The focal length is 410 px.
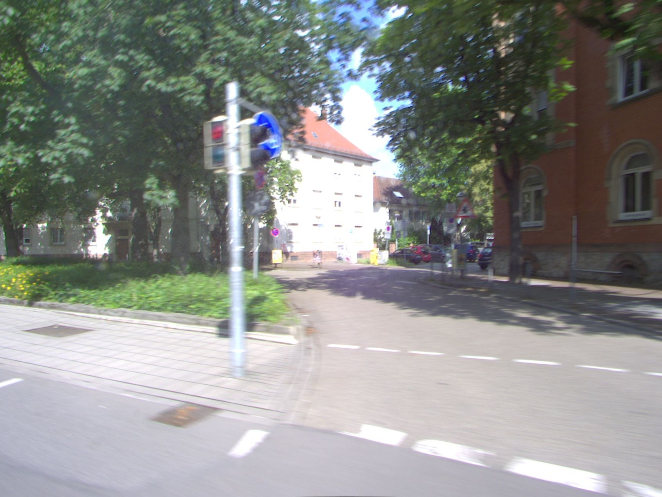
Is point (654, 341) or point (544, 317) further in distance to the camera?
point (544, 317)

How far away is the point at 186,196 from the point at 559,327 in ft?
32.0

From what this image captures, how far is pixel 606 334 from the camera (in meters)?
6.81

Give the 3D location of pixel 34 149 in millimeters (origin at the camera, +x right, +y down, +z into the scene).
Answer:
(-5751, -1844, 8137)

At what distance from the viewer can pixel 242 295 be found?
5.07m

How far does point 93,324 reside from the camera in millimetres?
8383

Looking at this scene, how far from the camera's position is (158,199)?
30.5 feet

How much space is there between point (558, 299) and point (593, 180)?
22.7ft

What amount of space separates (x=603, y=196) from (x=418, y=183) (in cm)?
3146

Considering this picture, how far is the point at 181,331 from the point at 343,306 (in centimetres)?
428

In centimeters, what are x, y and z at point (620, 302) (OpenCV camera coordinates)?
(705, 126, 965)

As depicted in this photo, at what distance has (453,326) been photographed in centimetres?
772

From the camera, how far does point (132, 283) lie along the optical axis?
10.8 metres

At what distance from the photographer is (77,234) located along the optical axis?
1589 inches

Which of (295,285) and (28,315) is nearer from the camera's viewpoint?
(28,315)

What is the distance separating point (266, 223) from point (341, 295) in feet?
61.9

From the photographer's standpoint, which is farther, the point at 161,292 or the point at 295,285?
the point at 295,285

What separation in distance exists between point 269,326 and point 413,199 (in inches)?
1671

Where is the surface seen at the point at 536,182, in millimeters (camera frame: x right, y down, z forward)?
(9294, -2872, 18149)

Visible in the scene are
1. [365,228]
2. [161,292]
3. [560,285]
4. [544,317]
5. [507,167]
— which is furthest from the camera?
[365,228]

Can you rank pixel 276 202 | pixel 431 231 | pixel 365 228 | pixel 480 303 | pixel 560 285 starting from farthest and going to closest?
pixel 431 231, pixel 365 228, pixel 276 202, pixel 560 285, pixel 480 303

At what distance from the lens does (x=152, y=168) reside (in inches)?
380

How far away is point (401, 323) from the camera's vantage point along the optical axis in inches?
322
